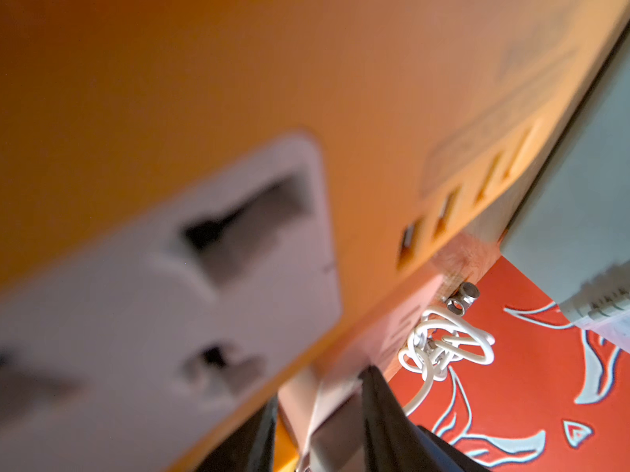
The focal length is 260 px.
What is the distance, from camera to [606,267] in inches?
9.04

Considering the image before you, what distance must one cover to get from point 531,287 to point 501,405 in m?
0.223

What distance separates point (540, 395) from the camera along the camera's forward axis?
1.611 ft

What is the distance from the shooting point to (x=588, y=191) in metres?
0.209

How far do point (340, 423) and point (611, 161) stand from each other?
24.1cm

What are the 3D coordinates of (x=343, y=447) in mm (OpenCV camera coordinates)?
(10, 71, 97)

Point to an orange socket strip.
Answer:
(138, 102)

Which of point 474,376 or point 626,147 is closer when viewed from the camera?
point 626,147

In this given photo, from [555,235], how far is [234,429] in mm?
327

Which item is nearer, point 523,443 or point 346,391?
point 346,391

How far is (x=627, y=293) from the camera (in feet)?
0.723

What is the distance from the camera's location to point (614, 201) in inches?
7.68

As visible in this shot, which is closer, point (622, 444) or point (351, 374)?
point (351, 374)

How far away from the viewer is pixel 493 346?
1.788ft

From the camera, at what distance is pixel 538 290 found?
520 mm

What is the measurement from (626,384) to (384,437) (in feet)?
2.095

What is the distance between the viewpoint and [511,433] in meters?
0.505

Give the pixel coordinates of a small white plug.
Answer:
(337, 433)

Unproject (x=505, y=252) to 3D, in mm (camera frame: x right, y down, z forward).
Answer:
(248, 20, 345)
